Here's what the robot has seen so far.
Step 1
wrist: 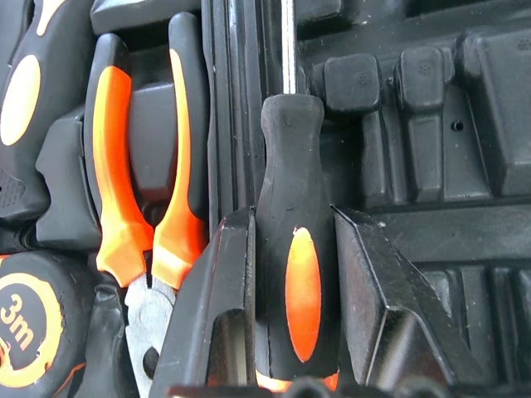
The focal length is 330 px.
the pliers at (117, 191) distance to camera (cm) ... 12.2
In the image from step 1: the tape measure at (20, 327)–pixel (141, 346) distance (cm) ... 5.2
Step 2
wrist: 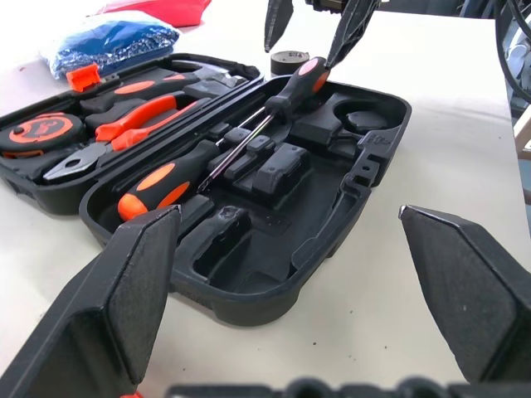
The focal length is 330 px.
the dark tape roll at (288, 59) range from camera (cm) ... 36.0
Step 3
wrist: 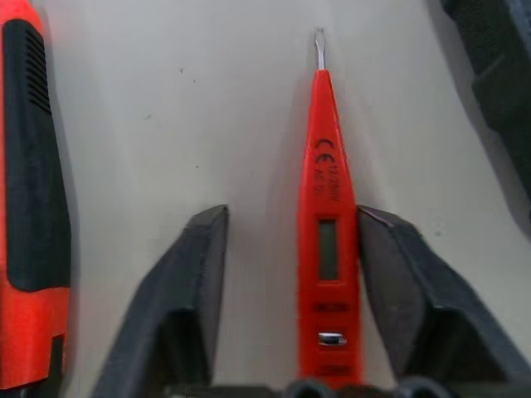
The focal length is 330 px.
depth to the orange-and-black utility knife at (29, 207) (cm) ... 9.2
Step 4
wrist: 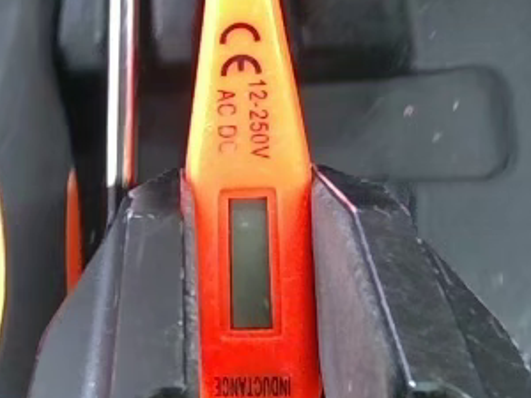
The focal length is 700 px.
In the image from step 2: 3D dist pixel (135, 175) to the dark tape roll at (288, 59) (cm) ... 23.1
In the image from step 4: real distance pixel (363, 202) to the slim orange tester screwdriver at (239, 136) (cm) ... 1.9
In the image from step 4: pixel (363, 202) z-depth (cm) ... 8.5
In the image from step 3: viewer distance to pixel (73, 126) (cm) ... 11.1
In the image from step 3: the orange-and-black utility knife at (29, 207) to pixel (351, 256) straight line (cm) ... 9.3
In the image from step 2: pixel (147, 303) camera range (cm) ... 7.4
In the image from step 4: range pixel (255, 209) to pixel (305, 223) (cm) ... 0.7
